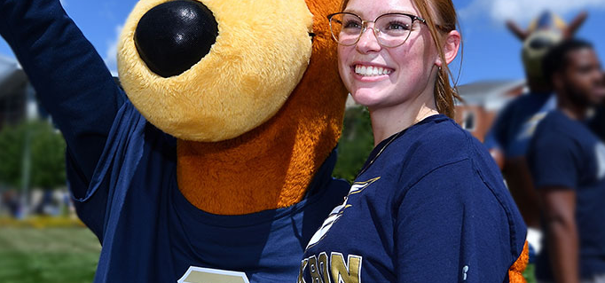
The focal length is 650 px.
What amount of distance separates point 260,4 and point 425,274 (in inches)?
22.8

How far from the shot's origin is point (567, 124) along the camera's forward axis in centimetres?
269

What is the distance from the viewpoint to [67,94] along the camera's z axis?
4.33 feet

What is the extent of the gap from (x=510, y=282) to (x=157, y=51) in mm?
727

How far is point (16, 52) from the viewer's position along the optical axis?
4.14ft

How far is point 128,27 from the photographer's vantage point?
115 cm

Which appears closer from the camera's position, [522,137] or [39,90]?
[39,90]

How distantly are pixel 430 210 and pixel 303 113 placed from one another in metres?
0.53

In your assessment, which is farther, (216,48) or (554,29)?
(554,29)

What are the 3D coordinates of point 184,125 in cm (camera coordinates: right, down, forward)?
(-21, -3, 118)

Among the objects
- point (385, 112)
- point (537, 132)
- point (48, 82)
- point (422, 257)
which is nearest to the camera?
point (422, 257)

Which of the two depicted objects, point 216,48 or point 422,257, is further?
point 216,48

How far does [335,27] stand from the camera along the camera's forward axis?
1.21 meters

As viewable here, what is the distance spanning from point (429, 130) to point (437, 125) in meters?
0.02

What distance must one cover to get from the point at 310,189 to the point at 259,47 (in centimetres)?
37

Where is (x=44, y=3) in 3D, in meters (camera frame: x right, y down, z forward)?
(-0.50, -0.27, 1.23)

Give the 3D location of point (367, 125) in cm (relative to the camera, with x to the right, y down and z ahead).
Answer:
(17, -4, 178)

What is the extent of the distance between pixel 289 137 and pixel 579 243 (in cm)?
178

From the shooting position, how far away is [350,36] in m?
1.11

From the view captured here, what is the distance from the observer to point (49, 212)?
618 cm

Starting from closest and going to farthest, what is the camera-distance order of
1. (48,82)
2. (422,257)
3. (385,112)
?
(422,257)
(385,112)
(48,82)

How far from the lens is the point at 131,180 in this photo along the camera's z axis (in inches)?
55.0

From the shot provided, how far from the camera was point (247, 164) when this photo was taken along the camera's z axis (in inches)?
52.8
